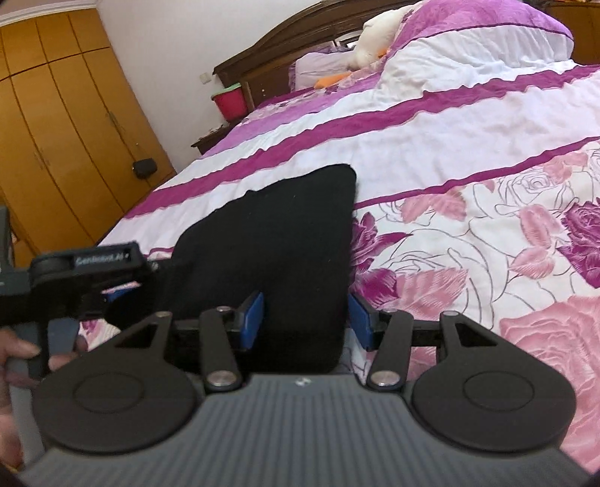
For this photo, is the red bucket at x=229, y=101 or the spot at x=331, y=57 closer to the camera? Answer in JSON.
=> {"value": "spot at x=331, y=57"}
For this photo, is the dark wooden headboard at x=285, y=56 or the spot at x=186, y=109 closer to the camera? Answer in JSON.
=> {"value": "dark wooden headboard at x=285, y=56"}
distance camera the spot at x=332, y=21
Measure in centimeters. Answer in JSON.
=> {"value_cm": 155.4}
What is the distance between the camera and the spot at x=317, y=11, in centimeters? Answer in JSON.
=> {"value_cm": 152.0}
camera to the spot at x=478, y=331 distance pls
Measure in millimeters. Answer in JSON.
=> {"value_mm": 71}
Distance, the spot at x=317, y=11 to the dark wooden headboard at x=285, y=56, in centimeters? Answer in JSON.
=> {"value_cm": 42.6}
